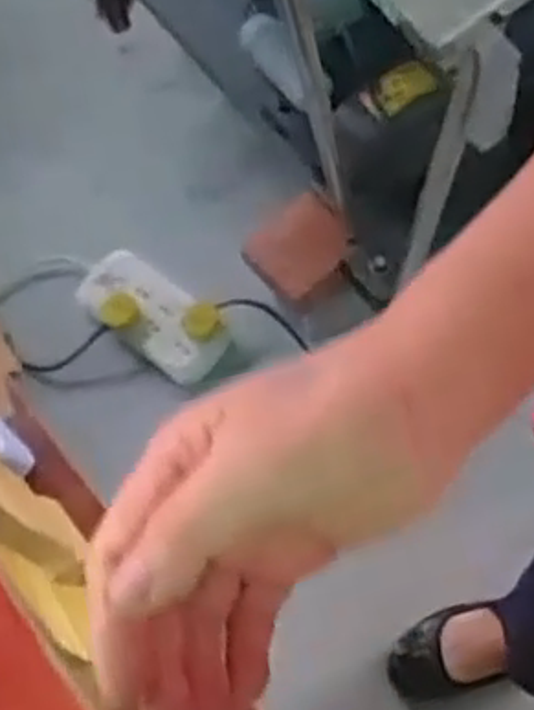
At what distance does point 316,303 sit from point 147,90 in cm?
48.6

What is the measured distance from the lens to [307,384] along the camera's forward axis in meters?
0.335

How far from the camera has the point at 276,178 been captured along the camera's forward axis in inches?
61.06

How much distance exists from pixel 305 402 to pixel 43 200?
4.007ft

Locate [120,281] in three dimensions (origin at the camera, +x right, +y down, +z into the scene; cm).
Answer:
(-18.8, -9.5, 144.8)

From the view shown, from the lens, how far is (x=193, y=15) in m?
1.425

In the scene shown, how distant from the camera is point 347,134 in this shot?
113.8 centimetres

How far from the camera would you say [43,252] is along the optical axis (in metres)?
1.479

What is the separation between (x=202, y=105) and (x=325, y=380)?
128.6cm

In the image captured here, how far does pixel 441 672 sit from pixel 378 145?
0.588 meters

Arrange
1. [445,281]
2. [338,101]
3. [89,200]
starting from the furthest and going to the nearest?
[89,200]
[338,101]
[445,281]

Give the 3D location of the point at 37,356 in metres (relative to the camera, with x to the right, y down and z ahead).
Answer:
(-0.294, 0.003, 1.453)

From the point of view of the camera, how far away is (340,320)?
4.280 ft

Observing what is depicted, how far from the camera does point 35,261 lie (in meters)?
1.480

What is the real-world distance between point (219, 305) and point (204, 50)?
13.12 inches

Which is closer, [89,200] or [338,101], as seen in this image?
[338,101]

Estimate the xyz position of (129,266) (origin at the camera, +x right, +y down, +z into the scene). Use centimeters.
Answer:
(-17.8, -11.5, 146.6)

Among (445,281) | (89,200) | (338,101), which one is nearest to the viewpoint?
(445,281)

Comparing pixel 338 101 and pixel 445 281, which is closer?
pixel 445 281

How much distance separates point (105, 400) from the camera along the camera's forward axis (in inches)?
56.42

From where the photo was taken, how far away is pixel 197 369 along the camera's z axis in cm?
141.2
